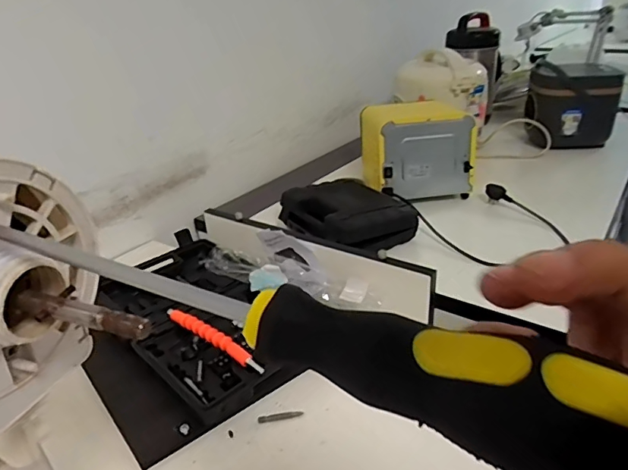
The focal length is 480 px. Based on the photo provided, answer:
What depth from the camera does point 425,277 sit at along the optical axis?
580mm

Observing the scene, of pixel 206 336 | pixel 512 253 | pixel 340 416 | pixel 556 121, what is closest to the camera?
pixel 340 416

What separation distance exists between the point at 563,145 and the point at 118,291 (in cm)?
107.1

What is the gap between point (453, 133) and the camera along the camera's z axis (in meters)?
0.876

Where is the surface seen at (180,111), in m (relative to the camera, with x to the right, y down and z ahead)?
(-0.241, -0.223, 0.876)

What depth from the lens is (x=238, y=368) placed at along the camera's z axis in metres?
0.528

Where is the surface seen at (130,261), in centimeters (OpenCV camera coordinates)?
(-32.7, 4.7, 86.7)

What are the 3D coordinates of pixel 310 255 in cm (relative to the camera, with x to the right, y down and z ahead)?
(-0.4, 2.9, 68.2)

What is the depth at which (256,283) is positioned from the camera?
2.167ft

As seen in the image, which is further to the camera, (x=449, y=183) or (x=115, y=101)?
(x=449, y=183)

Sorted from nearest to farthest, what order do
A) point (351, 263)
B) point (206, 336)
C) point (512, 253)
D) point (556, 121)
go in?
point (206, 336), point (351, 263), point (512, 253), point (556, 121)

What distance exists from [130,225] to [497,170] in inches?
34.24

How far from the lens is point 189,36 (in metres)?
0.854

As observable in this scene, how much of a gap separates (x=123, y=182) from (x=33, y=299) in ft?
2.277

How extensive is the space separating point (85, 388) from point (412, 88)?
36.81 inches

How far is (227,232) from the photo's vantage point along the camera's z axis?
2.507 feet

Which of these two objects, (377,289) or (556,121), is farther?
(556,121)

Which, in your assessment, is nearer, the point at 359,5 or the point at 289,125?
the point at 289,125

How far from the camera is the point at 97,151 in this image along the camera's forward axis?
78.1cm

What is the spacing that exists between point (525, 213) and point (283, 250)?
0.473m

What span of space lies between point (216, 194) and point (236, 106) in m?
0.187

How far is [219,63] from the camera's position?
915 millimetres

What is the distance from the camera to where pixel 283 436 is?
0.486 meters
